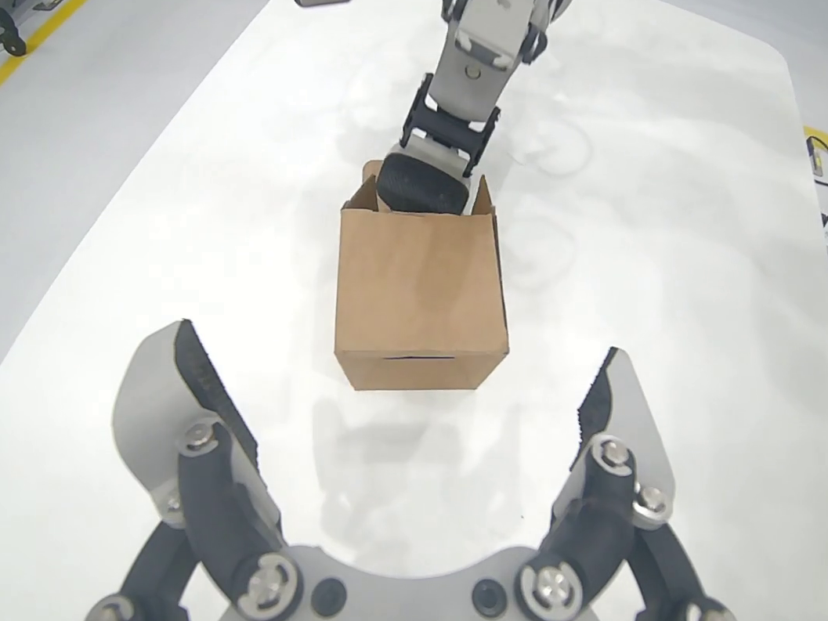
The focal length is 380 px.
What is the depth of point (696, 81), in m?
0.380
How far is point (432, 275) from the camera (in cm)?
18.8
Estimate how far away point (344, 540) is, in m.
0.205
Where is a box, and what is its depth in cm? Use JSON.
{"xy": [421, 314], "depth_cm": 18.1}
